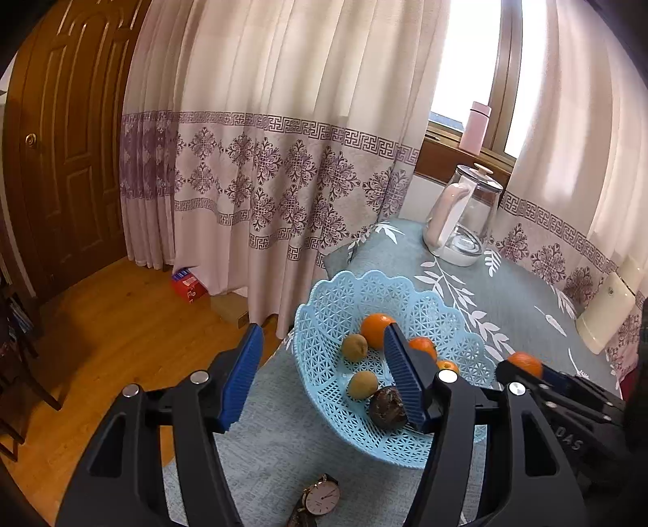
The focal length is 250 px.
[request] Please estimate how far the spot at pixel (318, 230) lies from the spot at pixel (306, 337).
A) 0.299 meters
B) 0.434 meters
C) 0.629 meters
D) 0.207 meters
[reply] C
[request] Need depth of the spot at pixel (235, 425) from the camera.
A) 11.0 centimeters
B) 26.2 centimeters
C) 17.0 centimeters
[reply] C
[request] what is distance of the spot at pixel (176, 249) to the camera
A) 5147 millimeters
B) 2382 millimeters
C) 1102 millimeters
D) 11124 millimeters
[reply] C
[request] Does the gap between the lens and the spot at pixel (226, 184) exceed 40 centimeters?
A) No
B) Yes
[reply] B
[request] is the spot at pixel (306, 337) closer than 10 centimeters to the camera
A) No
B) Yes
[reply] A
